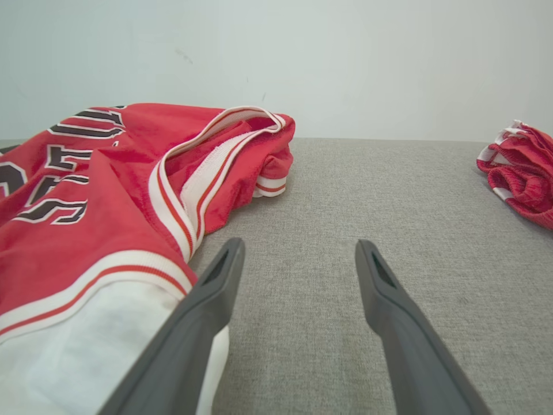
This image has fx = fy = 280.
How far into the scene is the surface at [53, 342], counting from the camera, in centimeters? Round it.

The camera is 13cm from the surface at [53, 342].

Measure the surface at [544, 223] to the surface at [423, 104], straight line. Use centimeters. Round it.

approx 48cm

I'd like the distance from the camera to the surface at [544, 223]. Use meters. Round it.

Its depth is about 0.20m.

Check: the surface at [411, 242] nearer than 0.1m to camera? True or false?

False.

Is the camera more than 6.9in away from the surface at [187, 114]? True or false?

True.

